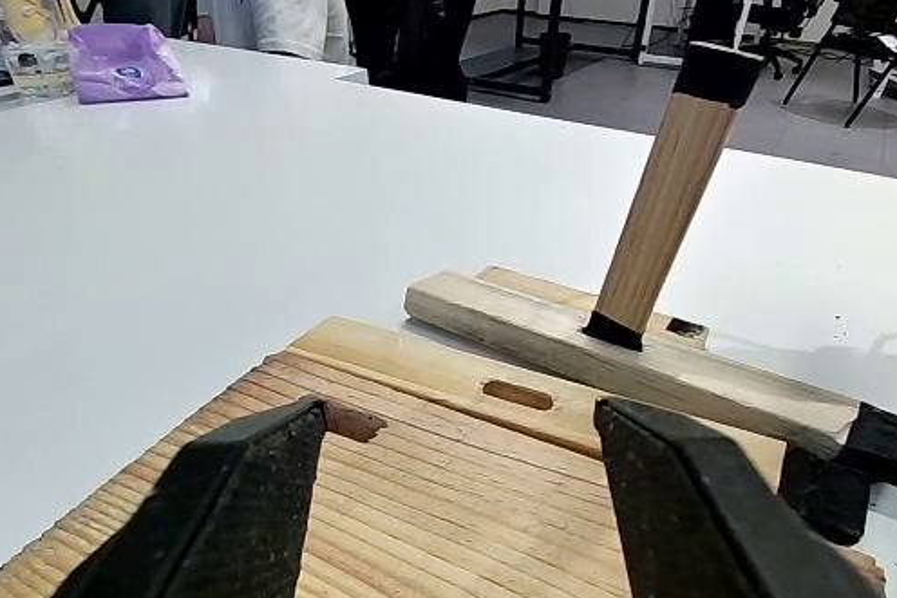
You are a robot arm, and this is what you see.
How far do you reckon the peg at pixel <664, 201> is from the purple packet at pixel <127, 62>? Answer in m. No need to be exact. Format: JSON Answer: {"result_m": 0.68}
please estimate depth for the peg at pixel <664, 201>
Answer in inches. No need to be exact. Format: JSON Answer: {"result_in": 9}
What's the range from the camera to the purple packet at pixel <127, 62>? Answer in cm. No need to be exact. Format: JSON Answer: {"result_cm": 63}
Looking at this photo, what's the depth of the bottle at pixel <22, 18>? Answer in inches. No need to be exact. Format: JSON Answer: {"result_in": 24}
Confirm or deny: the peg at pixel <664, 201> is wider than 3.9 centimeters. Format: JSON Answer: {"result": false}
